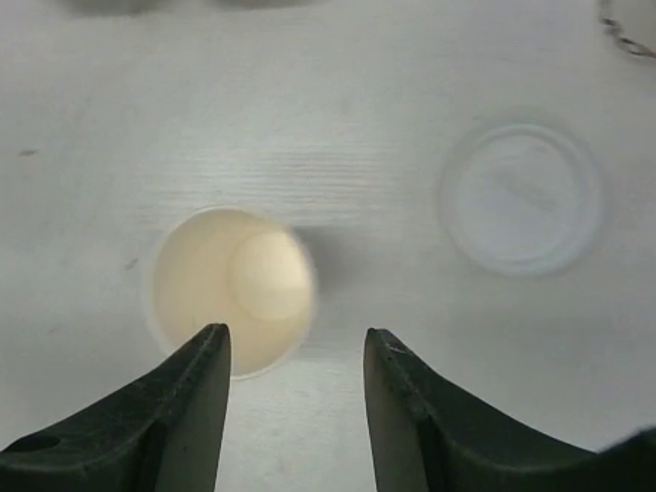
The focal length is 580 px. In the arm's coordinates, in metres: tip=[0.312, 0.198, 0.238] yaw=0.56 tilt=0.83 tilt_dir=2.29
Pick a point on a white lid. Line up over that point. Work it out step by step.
White lid: pixel (522, 194)
Spot straight below the gripper: (360, 277)
Gap right in the image ≈ 0.100 m
Gap up in the image ≈ 0.053 m
Image right, in the arm's axes = (cos(yaw), sin(yaw)) = (cos(0.56), sin(0.56)) = (0.847, 0.531)
Image up, in the arm's axes = (-sin(yaw), cos(yaw)) = (-0.531, 0.847)
Move = gap right × image right + gap up × image up = 0.100 × (0.847, 0.531) + 0.053 × (-0.531, 0.847) = (0.057, 0.098) m
New position = tip + move = (0.312, 0.198) + (0.057, 0.098) = (0.369, 0.296) m
Distance to move = √(0.057² + 0.098²) = 0.113 m
Already lined up (within 0.02 m)? 0.113 ≥ 0.02, so no
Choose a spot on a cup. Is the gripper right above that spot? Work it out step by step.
Cup: pixel (229, 267)
Spot straight below the gripper: (360, 277)
Gap right in the image ≈ -0.090 m
Gap up in the image ≈ 0.005 m
Image right, in the arm's axes = (cos(yaw), sin(yaw)) = (cos(0.56), sin(0.56)) = (0.847, 0.531)
Image up, in the arm's axes = (-sin(yaw), cos(yaw)) = (-0.531, 0.847)
Move = gap right × image right + gap up × image up = -0.090 × (0.847, 0.531) + 0.005 × (-0.531, 0.847) = (-0.079, -0.044) m
New position = tip + move = (0.312, 0.198) + (-0.079, -0.044) = (0.233, 0.154) m
Distance to move = √((-0.079)² + (-0.044)²) = 0.090 m
Lined up (within 0.02 m)? 0.090 ≥ 0.02, so no
